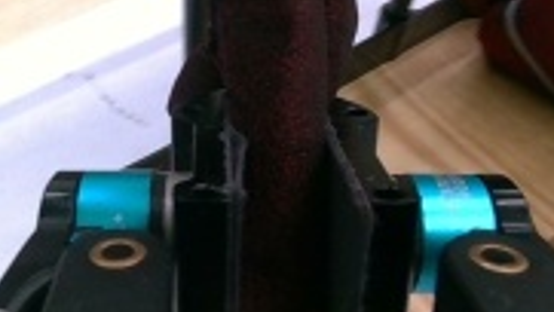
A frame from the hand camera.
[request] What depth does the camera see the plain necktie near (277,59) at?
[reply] 8.0 centimeters
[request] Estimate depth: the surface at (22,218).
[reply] 22.7 centimeters
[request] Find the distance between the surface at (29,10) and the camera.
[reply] 31.3 centimeters
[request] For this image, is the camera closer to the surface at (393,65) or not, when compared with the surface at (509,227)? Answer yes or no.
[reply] no
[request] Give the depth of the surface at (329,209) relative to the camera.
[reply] 9.2 centimeters
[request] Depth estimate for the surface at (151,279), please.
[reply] 6.6 centimeters
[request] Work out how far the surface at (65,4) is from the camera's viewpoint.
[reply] 31.7 centimeters
